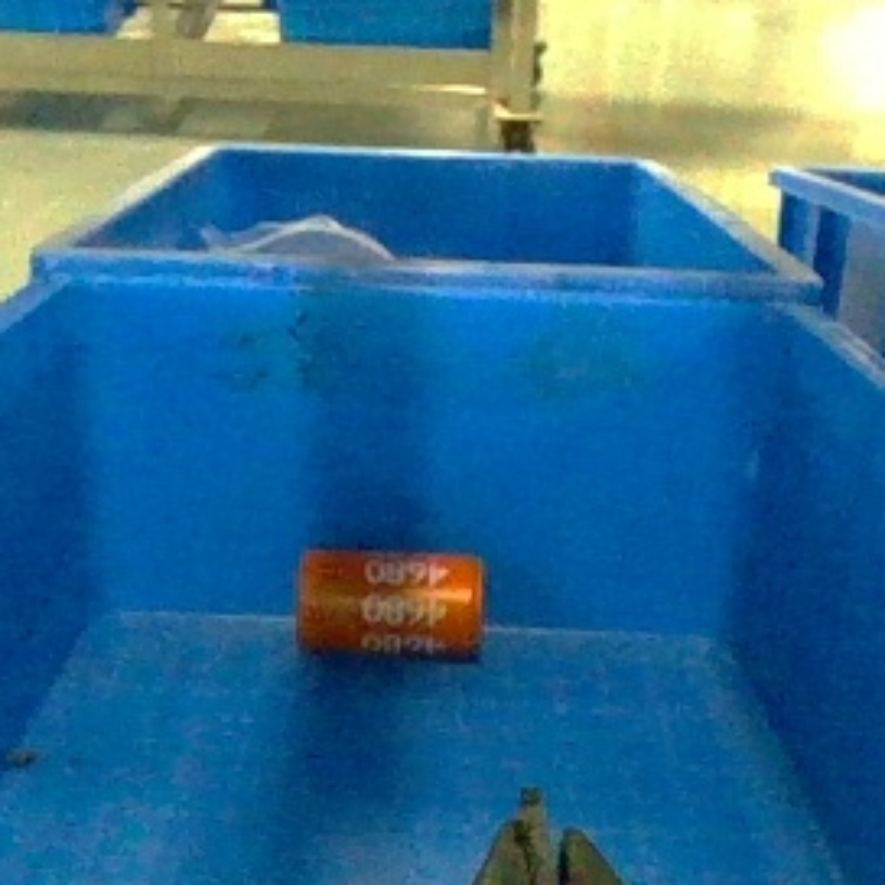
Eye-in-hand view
**teleop here, will the orange cap at (x=366, y=603) fit between the pads at 80 mm open?
(A) No (B) Yes**
(B) Yes

**Depth estimate for the orange cap at (x=366, y=603), please.
(A) 546 mm (B) 307 mm (C) 172 mm (D) 973 mm**
(A) 546 mm

